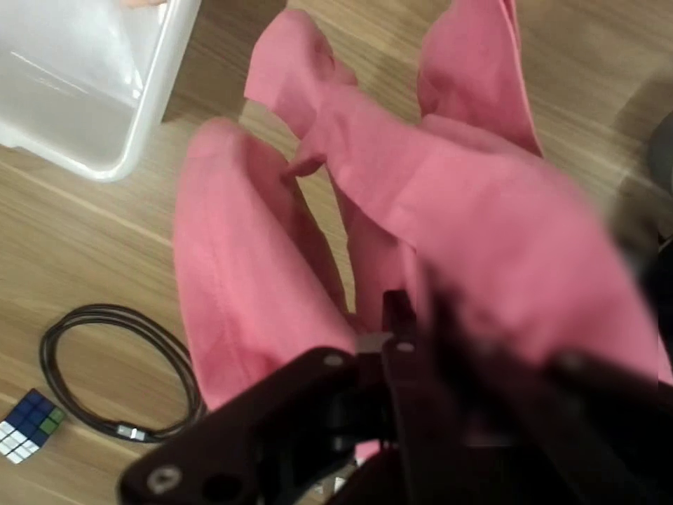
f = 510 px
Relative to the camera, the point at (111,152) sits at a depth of 41.5 cm.
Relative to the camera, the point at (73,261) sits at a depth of 58.7 cm.
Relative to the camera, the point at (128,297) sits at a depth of 59.9 cm.
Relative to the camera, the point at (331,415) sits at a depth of 11.8 cm.
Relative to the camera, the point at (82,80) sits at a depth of 47.9 cm.
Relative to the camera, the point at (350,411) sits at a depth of 12.1 cm.
